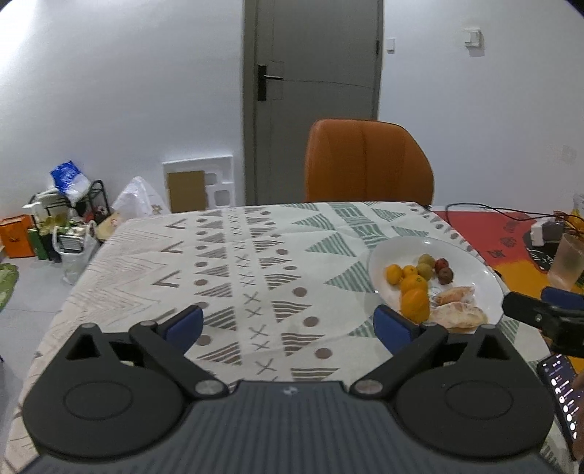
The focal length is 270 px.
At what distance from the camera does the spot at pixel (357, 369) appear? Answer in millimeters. Looks like 253 millimeters.
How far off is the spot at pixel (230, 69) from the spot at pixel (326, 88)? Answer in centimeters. Around 61.3 centimeters, point to point.
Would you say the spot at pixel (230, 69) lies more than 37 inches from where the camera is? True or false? true
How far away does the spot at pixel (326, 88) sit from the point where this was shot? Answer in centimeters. The camera is 150.8 centimeters from the spot at pixel (326, 88).
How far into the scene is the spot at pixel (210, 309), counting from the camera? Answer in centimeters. Somewhere near 30.9 centimeters.
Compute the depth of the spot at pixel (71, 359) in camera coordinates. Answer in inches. It's 2.4 inches away.
